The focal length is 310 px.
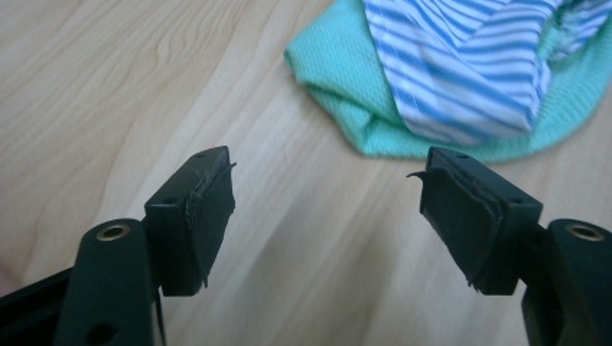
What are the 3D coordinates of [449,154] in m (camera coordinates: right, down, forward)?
(0.043, -0.006, 0.094)

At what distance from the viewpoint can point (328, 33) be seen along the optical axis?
0.481 feet

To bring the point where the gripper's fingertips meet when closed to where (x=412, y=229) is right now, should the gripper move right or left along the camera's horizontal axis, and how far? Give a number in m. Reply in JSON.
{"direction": "right", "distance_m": 0.033}

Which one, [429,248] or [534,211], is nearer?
[534,211]

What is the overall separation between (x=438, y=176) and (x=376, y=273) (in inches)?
1.83

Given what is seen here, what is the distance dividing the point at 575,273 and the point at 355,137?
0.306ft

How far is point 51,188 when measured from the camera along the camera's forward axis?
0.450ft

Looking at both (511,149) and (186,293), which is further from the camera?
(511,149)

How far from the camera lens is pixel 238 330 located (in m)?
0.111

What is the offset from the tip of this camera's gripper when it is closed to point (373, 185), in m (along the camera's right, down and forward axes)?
(0.019, 0.003, 0.022)

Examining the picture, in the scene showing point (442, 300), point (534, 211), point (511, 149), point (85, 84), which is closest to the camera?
point (534, 211)

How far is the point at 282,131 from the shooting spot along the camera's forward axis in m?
0.146

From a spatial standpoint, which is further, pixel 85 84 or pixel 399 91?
pixel 85 84

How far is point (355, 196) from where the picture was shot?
0.432 feet

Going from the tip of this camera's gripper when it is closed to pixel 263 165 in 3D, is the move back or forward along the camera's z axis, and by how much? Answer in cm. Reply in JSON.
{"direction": "forward", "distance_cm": 2.7}

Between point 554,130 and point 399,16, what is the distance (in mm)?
86

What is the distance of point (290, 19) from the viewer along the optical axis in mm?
179

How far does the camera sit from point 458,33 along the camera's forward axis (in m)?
0.145

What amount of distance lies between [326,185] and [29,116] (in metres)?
0.152

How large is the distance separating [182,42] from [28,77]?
0.271 ft

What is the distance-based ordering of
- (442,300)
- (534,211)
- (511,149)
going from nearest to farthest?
1. (534,211)
2. (442,300)
3. (511,149)

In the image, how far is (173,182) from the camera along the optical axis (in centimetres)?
8.1

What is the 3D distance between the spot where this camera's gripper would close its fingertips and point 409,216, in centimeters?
3.9

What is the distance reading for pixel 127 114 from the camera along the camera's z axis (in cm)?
15.3

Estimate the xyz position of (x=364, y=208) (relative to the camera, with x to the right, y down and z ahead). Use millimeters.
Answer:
(24, 14, 130)

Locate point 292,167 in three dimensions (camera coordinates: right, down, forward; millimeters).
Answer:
(-6, -2, 138)

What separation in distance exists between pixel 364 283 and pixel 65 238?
121 millimetres
